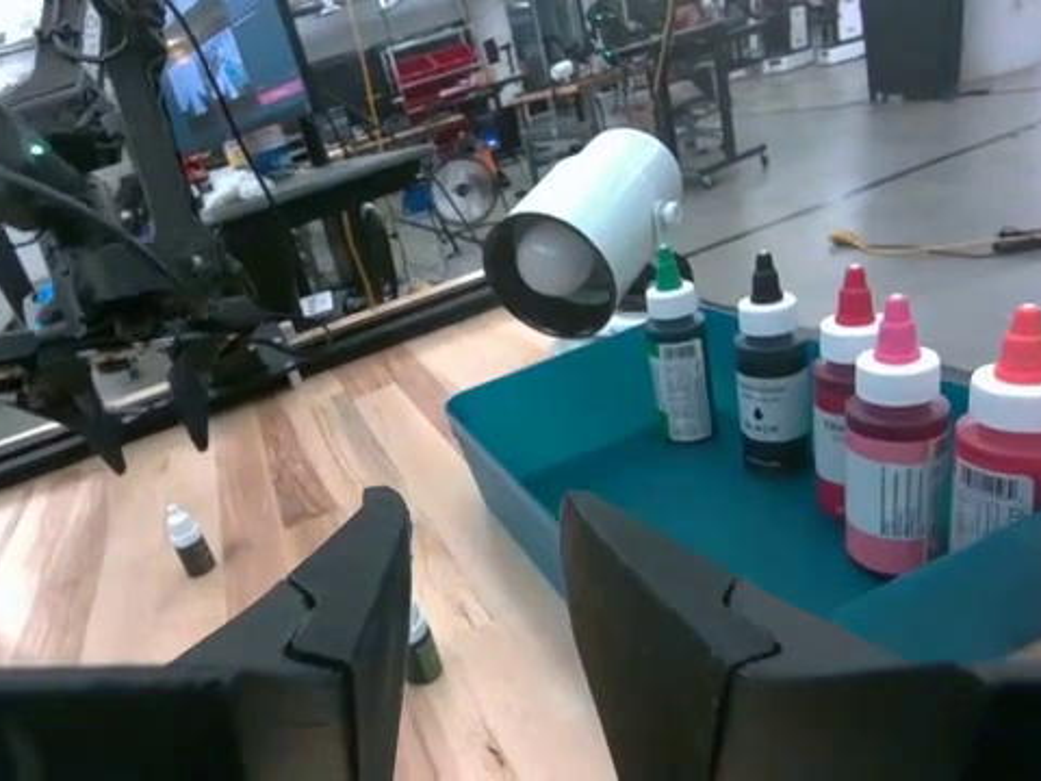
To grasp the big white cylinder at (573, 241), the gripper must open about 9.6 centimetres.
The real-world length of the big white cylinder at (573, 241) comes to approximately 17.5 centimetres.
The image puts the big white cylinder at (573, 241) at a depth of 52.3 centimetres.
Looking through the camera, the black-tipped bottle at (770, 376) is about 36.2 centimetres away.
